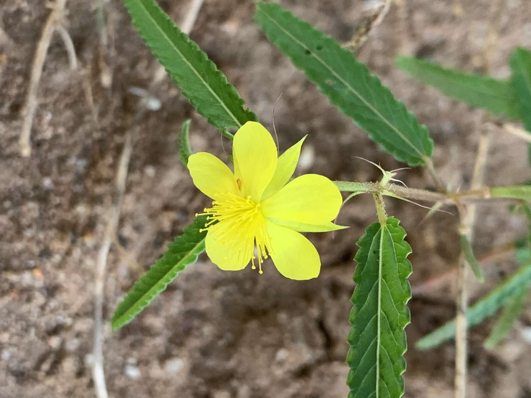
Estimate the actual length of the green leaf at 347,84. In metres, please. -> roughly 0.049 m
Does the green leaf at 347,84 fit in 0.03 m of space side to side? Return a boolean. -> true
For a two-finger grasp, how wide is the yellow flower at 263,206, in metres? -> roughly 0.031 m
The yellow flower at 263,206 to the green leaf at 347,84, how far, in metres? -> roughly 0.035 m
